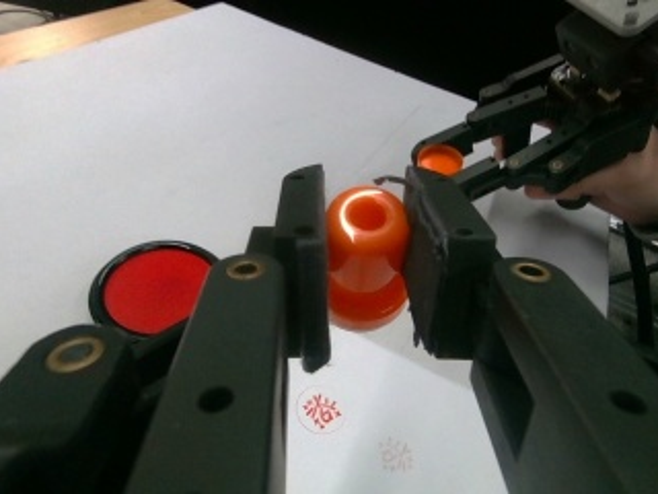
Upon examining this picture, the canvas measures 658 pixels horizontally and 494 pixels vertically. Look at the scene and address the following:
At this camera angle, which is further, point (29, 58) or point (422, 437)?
point (29, 58)

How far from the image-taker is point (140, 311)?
213mm

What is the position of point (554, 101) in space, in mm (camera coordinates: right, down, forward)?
(137, -88, 268)

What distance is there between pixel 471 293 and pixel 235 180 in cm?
26.9

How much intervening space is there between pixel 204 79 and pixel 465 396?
0.36 metres

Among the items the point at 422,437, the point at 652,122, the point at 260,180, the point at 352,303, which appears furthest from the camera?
the point at 260,180

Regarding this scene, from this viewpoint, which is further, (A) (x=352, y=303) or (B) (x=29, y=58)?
(B) (x=29, y=58)

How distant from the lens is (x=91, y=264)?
0.793ft

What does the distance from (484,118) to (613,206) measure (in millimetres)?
107

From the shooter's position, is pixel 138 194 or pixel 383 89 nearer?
pixel 138 194

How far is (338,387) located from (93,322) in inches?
4.67

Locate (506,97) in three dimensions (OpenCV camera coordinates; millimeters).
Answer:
(112, -94, 277)

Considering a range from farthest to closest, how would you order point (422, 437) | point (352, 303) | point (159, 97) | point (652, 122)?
1. point (159, 97)
2. point (652, 122)
3. point (422, 437)
4. point (352, 303)

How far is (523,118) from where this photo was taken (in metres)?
0.28

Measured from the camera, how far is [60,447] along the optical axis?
0.136ft

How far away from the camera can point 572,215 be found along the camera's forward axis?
36.9 centimetres

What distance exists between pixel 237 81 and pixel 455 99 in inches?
9.22

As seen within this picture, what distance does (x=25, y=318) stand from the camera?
0.694 ft

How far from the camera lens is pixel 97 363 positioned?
0.169ft

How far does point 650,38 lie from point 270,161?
24.2cm

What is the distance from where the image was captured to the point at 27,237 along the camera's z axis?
0.808 feet

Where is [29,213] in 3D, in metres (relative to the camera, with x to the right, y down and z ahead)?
(-0.175, -0.020, 0.260)

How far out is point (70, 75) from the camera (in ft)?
1.25
